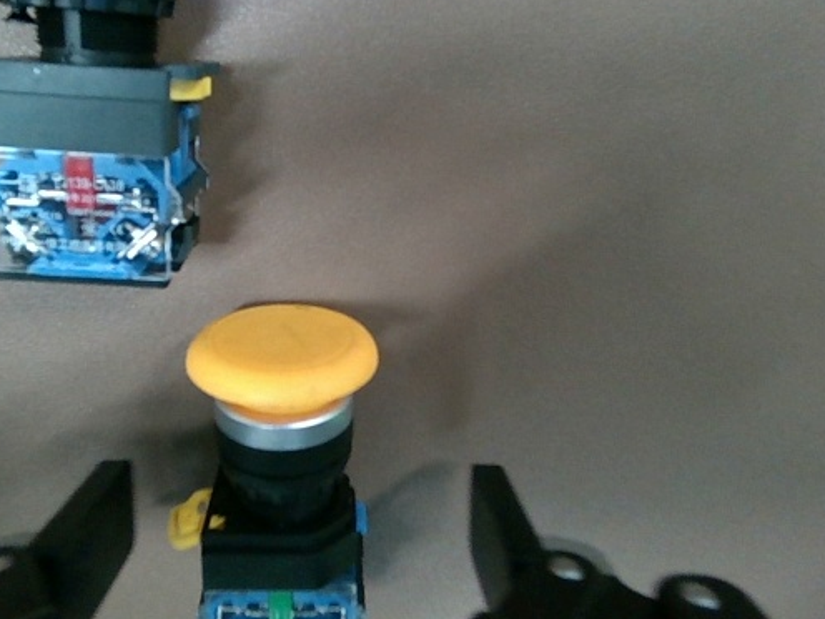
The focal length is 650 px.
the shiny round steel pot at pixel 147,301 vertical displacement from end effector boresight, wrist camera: not in view
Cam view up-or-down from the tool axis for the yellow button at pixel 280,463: up
